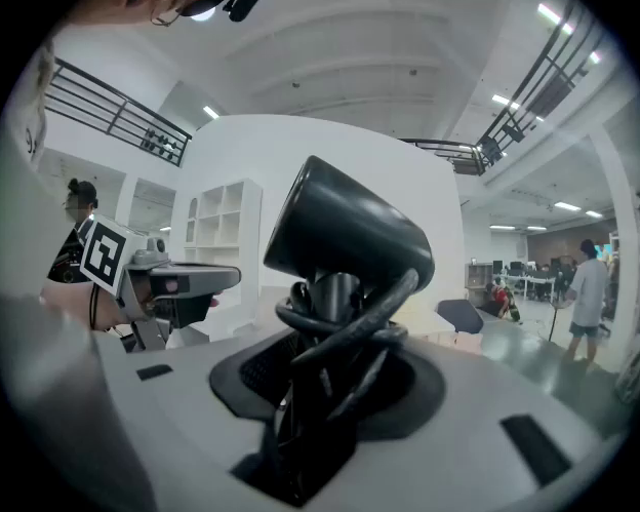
(1) Give me the range from the camera to the surface at (262, 293).
Solution: 4.8 ft
(2) How far is the surface at (274, 209) from where the picture was taken?
Solution: 4.9 ft
(3) Compare the depth of the surface at (191, 214) and the surface at (446, 170); which is closer to the camera?
Solution: the surface at (446, 170)
(4) What's the camera depth reading for the surface at (368, 125)?
Solution: 11.8 ft
(5) The surface at (399, 165) is how far from the camera?
Solution: 3.7 ft
(6) Estimate the distance from the camera to the surface at (325, 273).
Solution: 0.3 ft
(7) How far are the surface at (325, 273) and the surface at (191, 214) from each other?
Solution: 7.2 ft
